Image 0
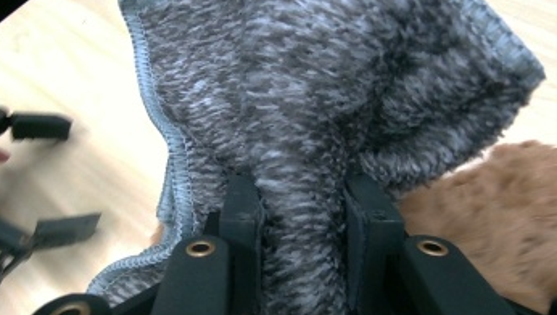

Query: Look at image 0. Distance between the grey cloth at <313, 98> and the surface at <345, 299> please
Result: 4.9cm.
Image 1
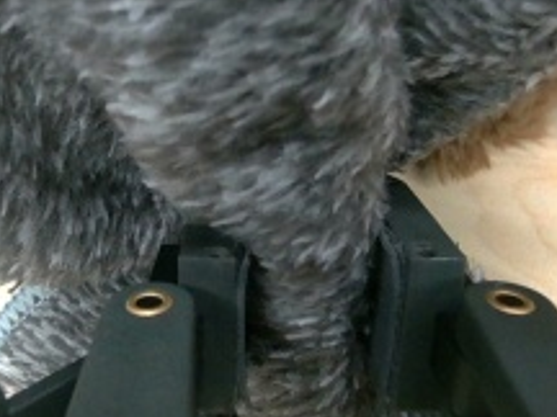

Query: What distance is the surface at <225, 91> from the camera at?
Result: 6.8cm.
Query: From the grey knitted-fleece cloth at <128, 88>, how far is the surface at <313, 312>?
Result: 4.1cm.
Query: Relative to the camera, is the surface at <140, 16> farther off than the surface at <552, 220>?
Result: No.
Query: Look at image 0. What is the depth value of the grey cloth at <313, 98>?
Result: 8.3cm.
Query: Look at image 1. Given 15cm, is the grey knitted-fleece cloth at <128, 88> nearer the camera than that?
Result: Yes.
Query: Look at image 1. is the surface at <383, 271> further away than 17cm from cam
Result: No.
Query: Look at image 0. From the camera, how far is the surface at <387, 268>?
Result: 7.6cm.
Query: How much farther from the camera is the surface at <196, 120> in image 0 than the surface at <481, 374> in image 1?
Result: 3.1cm.
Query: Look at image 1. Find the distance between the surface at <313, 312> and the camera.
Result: 8.3cm.
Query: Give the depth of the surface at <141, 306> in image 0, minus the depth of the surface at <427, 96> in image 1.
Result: -2.5cm.
